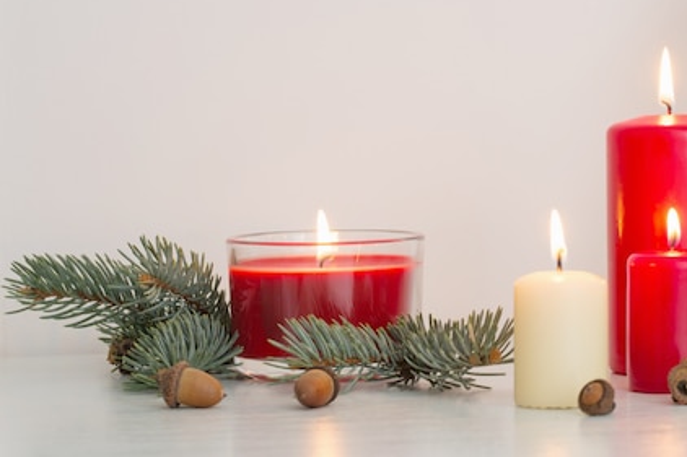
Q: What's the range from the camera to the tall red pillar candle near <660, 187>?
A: About 1.125 m.
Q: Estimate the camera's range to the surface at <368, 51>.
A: That's 1.317 m.
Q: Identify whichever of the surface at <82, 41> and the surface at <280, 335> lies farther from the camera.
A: The surface at <82, 41> is further away.
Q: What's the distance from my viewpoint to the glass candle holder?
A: 1.103 m.
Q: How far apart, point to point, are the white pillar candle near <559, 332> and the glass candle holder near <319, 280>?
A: I get 0.150 m.
